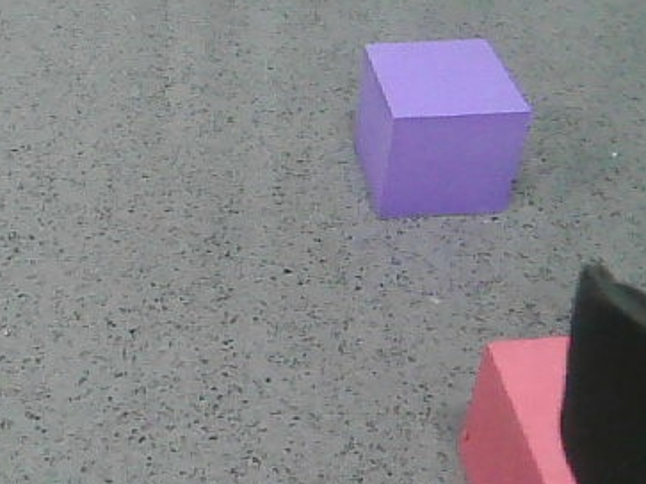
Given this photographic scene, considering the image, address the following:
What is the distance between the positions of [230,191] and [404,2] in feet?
0.723

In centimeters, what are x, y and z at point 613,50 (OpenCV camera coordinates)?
(17.4, -11.6, 53.9)

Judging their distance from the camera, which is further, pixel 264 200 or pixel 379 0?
pixel 379 0

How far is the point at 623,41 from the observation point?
548mm

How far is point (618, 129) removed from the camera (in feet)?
1.582

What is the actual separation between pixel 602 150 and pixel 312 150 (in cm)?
15.0

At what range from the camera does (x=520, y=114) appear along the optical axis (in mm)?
385

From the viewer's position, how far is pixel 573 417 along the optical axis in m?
0.102

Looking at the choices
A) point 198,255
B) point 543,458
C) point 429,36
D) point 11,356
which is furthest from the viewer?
point 429,36

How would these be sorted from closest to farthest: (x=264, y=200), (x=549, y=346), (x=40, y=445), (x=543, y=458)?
(x=543, y=458) → (x=549, y=346) → (x=40, y=445) → (x=264, y=200)

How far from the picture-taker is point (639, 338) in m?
0.090

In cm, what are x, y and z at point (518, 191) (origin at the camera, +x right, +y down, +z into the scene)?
(9.5, -2.5, 43.7)

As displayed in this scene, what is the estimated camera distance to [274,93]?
0.485 metres

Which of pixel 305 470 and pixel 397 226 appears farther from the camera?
pixel 397 226

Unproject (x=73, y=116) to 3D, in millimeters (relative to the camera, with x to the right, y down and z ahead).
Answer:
(-134, -67, 457)

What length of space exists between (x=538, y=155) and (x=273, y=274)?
0.163 meters

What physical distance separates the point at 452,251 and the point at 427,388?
0.251ft

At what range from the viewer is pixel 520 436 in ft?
0.889

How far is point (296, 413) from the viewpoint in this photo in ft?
1.104

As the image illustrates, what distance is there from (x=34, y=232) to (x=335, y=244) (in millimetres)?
138

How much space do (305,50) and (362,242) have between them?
0.167 m

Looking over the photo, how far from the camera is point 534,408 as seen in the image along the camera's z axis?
27.4 cm

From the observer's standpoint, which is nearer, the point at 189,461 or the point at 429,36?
the point at 189,461
